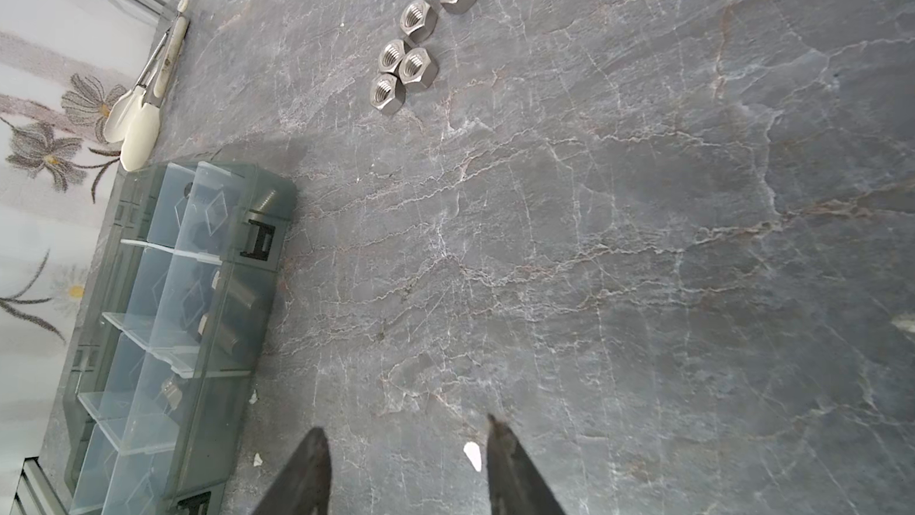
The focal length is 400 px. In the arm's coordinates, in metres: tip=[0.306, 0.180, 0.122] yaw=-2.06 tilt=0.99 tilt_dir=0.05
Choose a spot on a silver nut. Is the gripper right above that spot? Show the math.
Silver nut: pixel (420, 67)
Spot straight below the gripper: (556, 412)
Offset right in the image ≈ -0.057 m
Offset up in the image ≈ 0.195 m
Image right, in the arm's axes = (cos(yaw), sin(yaw)) = (cos(-2.06), sin(-2.06)) = (-0.470, -0.883)
Image up, in the arm's axes = (-sin(yaw), cos(yaw)) = (0.883, -0.470)
Move = offset right × image right + offset up × image up = -0.057 × (-0.470, -0.883) + 0.195 × (0.883, -0.470) = (0.199, -0.041) m
New position = tip + move = (0.306, 0.180) + (0.199, -0.041) = (0.505, 0.139) m
Distance to move = √(0.199² + (-0.041)²) = 0.203 m
Lined up (within 0.02 m)? 0.203 ≥ 0.02, so no
